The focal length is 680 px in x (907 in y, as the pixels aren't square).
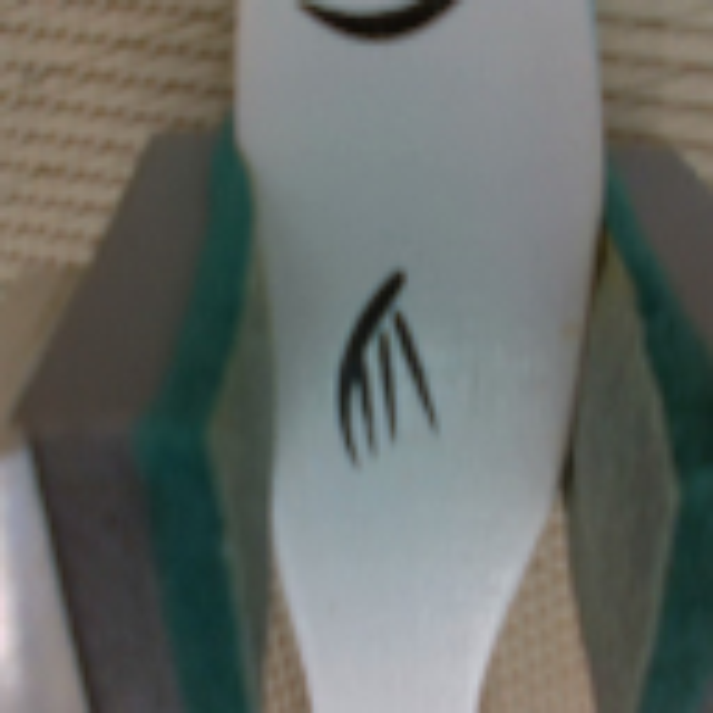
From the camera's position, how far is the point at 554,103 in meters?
0.056

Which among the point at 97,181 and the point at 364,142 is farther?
the point at 97,181

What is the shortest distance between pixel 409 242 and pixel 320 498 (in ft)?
0.070

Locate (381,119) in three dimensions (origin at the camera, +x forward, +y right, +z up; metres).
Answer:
(0.055, 0.002, 0.015)

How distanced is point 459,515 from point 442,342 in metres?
0.014

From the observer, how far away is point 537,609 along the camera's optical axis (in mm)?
90

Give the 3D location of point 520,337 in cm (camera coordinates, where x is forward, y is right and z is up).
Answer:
(6.1, 1.5, 0.2)

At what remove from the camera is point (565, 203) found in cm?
5.8

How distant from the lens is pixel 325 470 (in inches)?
2.58

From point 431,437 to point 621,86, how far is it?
0.033 meters

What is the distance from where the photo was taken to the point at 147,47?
74mm

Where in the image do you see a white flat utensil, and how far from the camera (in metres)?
(420, 337), 0.061 metres

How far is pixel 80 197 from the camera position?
0.081 meters

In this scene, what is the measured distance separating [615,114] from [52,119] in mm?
61

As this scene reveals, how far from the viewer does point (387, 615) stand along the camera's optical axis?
0.071 metres

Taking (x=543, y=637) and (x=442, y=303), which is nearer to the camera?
(x=442, y=303)

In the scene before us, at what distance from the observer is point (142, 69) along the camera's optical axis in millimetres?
75

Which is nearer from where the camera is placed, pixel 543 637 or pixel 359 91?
pixel 359 91
